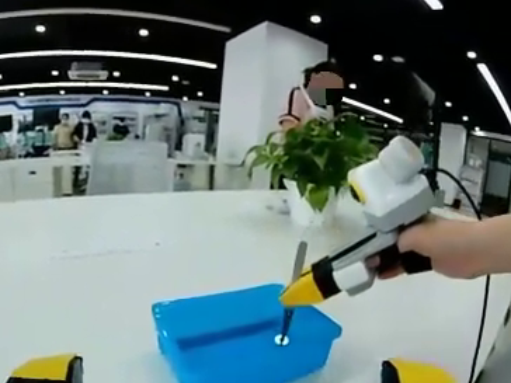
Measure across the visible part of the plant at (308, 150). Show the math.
Physical size ≈ 21.4 cm
Edges: (288, 130), (344, 186)
Size in the image = √((344 - 288)² + (186 - 130)²) = 79 px
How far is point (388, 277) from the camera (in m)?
0.273
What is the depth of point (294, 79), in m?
3.023
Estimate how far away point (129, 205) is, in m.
0.940
